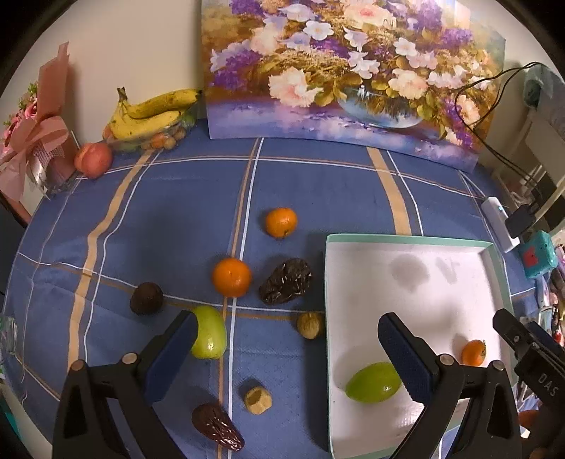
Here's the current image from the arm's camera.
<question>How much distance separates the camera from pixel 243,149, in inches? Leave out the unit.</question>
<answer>12.9</answer>
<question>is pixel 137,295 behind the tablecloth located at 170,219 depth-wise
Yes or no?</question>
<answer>No.</answer>
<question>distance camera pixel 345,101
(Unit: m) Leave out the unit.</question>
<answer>0.291</answer>
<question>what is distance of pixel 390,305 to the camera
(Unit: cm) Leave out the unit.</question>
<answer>21.0</answer>
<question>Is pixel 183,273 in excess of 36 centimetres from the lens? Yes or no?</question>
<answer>No.</answer>
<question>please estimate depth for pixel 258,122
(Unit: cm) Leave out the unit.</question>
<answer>32.7</answer>
